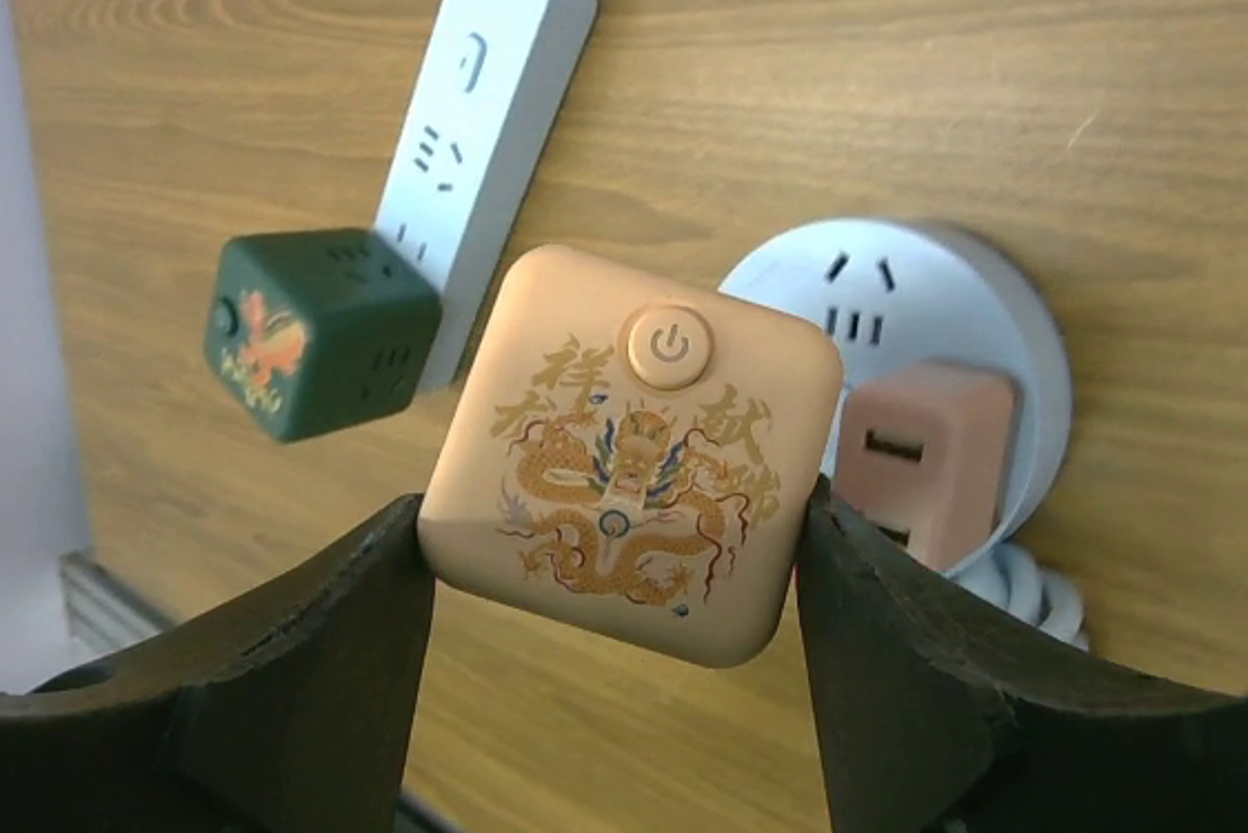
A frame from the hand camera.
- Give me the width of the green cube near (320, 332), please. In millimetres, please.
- 82 mm.
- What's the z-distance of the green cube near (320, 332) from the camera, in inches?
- 11.0 in.
